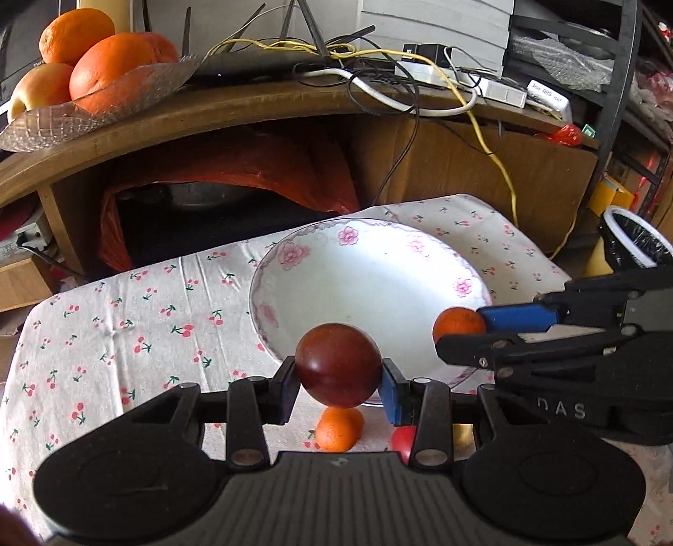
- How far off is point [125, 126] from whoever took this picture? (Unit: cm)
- Roughly 18.5 cm from the viewpoint.
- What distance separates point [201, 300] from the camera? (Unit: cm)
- It's roughly 23.7 cm from the lens.
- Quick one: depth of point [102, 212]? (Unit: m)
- About 0.266 m.
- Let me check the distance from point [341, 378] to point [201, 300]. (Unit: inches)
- About 6.4 in, straight-line.
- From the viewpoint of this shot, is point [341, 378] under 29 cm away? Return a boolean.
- true
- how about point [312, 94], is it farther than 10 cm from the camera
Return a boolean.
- true
